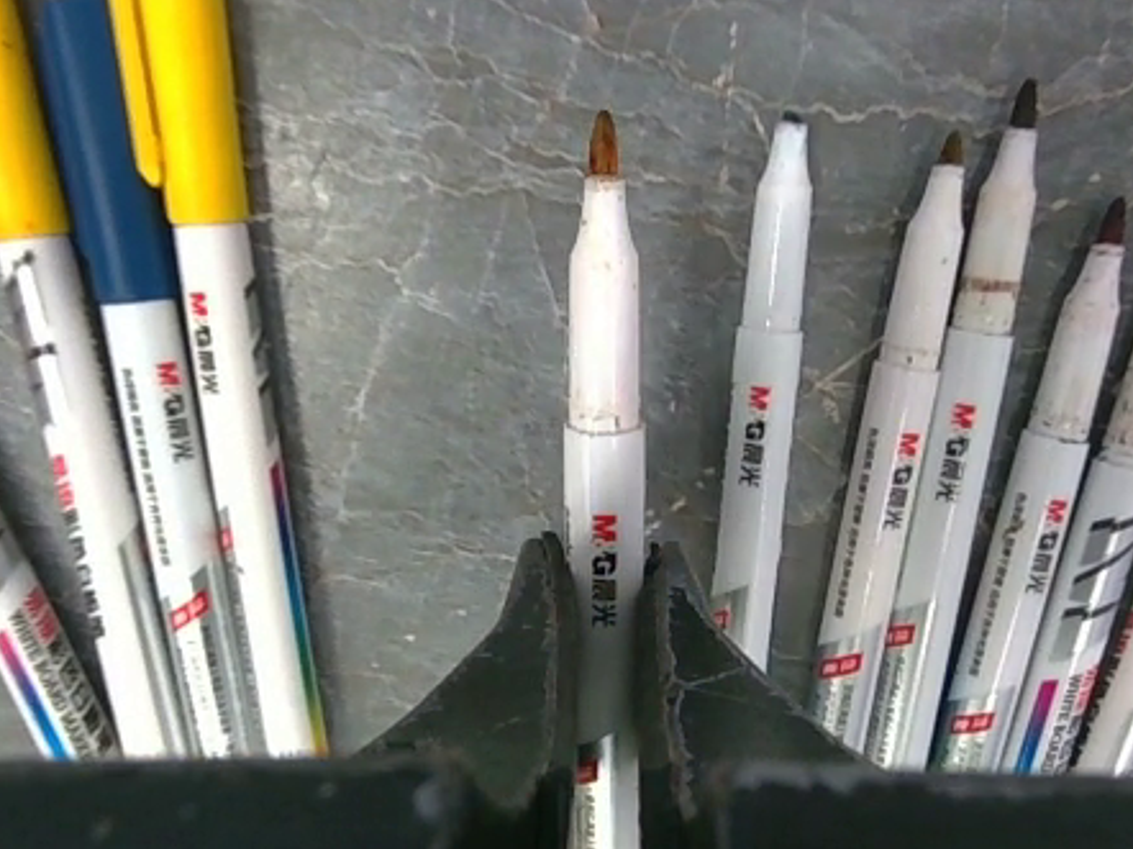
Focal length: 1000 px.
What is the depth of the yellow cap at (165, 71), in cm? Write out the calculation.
Actual size ≈ 1.4 cm
Edges: (123, 76), (232, 64)
Size in the image = √((232 - 123)² + (76 - 64)²) = 110 px
Depth = focal length × actual size / size in the image = 1000 × 1.4 / 110 = 12.7 cm
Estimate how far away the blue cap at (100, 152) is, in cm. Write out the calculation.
Actual size ≈ 1.0 cm
Edges: (61, 163), (130, 144)
Size in the image = √((130 - 61)² + (163 - 144)²) = 72 px
Depth = focal length × actual size / size in the image = 1000 × 1.0 / 72 = 13.9 cm
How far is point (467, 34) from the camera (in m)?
0.143
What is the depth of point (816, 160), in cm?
14.8
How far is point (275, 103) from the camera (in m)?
0.145
